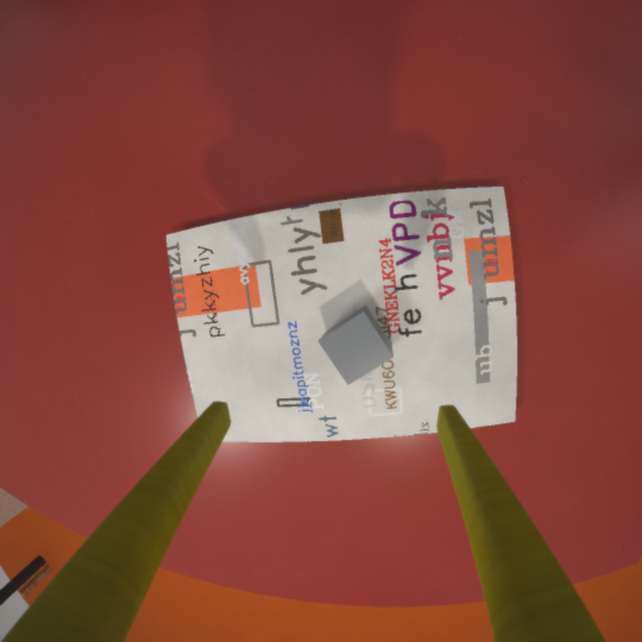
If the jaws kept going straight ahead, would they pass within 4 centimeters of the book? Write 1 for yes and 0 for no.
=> 1
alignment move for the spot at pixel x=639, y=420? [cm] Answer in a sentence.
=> Aiming the tool tip at the spot at pixel x=639, y=420 without moving forward requires 24.0 centimeters right and 7.6 centimeters down.
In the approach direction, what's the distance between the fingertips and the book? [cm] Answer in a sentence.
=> Ignoring sideways offset, the book is ahead of the fingertips along the tool axis by 10.3 centimeters.
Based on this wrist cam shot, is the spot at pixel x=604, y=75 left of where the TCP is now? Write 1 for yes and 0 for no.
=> 0
